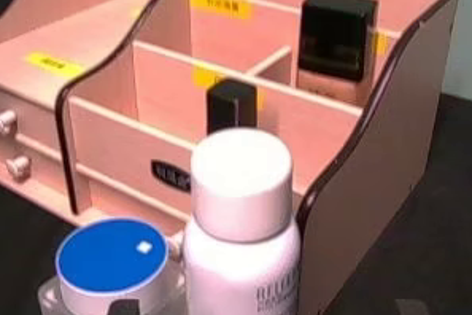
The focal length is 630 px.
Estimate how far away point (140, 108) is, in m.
0.416
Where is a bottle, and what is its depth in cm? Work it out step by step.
Position in the image: (243, 244)
Endpoints: (186, 287), (297, 287)
Size in pixels = 297 - 186 = 111 px
Real size ~ 4.1 cm
Depth = focal length * real size / size in pixels = 630 * 4.1 / 111 = 23.3 cm
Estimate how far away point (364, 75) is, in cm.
34.8
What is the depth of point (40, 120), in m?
0.387
